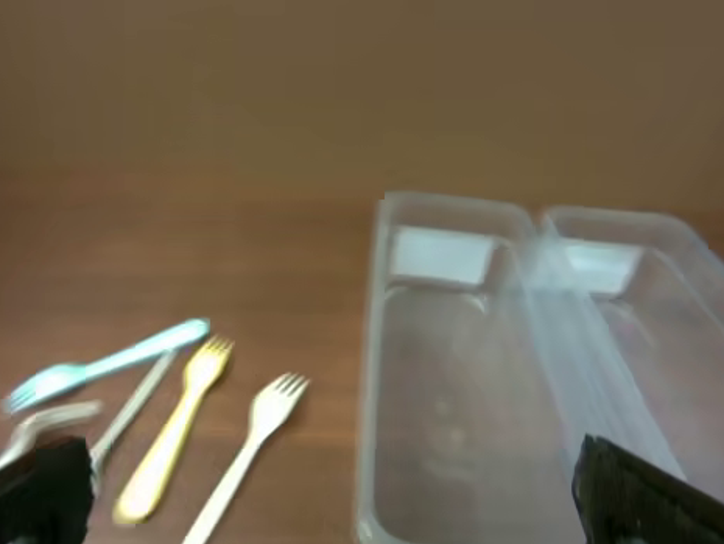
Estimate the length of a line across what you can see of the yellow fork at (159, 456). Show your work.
Real size ≈ 16.2 cm
Endpoints: (126, 524), (219, 337)
Apparent size = √((219 - 126)² + (524 - 337)²) = 209 px
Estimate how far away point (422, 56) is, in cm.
55.1
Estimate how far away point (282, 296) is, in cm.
48.4
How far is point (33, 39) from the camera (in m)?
0.545
